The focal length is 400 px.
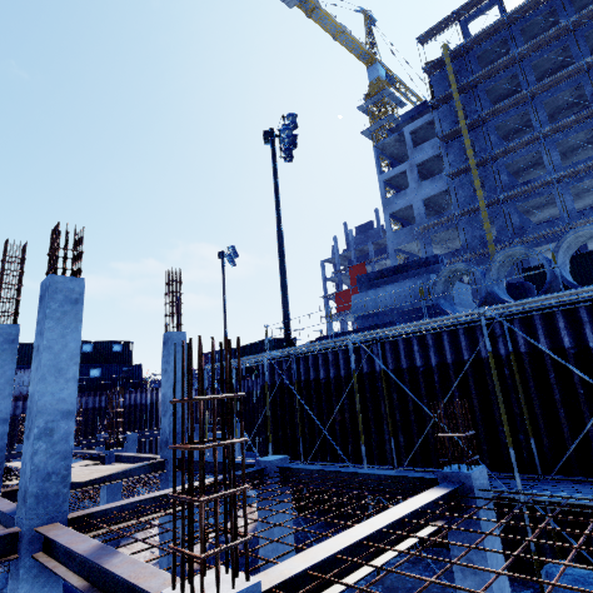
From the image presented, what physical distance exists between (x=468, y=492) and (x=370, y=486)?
218 cm

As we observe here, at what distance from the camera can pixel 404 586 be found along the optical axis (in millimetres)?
10194

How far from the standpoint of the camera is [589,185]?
31220mm

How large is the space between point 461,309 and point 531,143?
23358mm

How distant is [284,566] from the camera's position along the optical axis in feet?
13.8

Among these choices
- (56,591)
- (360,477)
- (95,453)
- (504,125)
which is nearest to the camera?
(56,591)

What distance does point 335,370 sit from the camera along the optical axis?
14.7m

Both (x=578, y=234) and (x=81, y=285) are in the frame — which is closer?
(x=81, y=285)

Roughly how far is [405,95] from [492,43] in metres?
35.5

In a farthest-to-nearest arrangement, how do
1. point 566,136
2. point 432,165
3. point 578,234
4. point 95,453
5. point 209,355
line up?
point 209,355 > point 432,165 > point 566,136 > point 95,453 > point 578,234

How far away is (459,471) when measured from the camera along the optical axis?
684 centimetres

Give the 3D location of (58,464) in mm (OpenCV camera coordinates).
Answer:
(-3971, 2780, 7055)

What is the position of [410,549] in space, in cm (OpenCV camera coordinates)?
(336, 729, 1205)

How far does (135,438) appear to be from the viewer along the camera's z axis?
90.3 ft

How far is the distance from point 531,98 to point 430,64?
10756 mm

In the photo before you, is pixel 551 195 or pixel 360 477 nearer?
pixel 360 477

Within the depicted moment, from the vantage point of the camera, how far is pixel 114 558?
4960 millimetres

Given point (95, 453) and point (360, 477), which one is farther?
point (95, 453)

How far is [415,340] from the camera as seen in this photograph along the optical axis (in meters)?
12.4

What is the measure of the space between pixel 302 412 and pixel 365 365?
3630 millimetres

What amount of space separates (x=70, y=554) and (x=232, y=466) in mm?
3696

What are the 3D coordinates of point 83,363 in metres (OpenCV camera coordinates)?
(-20.45, 6.25, 39.84)

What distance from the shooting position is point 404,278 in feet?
56.9
